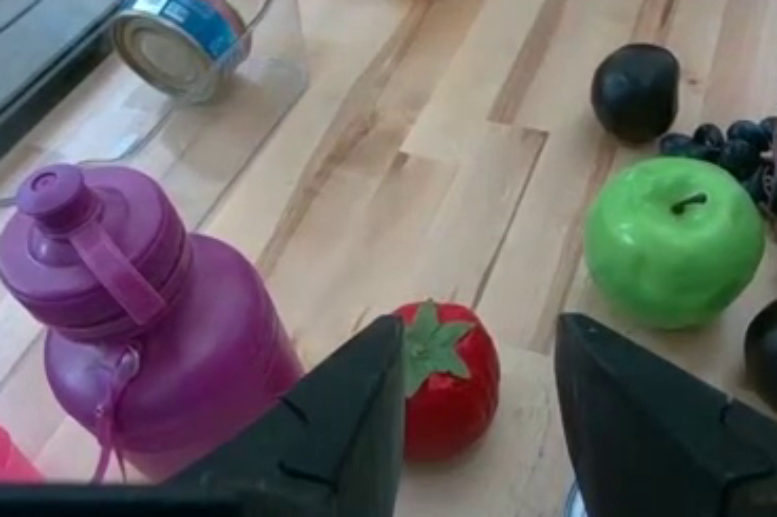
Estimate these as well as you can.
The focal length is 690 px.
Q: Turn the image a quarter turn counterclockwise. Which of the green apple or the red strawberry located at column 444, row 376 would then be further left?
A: The green apple.
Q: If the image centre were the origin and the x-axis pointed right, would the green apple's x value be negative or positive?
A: Positive.
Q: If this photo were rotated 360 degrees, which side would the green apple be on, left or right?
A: Right.
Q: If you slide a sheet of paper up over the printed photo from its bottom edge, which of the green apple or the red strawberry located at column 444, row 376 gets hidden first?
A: The red strawberry.
